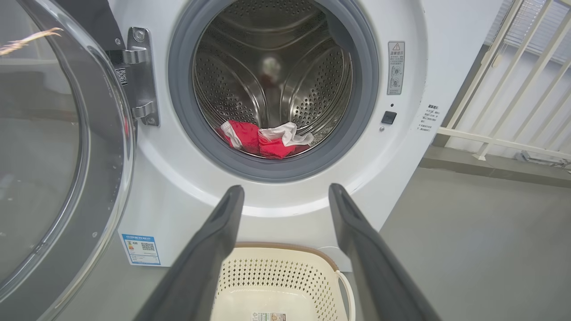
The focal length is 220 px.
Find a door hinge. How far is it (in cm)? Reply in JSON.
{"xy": [134, 59], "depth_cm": 26.9}
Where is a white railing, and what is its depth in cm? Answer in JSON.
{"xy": [502, 110], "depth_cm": 123.0}
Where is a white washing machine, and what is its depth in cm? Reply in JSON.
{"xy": [399, 51], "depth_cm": 32.4}
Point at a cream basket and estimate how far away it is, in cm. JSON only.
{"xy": [278, 279], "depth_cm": 56.5}
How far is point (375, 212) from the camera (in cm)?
47.4
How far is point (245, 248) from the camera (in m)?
0.507
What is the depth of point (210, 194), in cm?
43.0
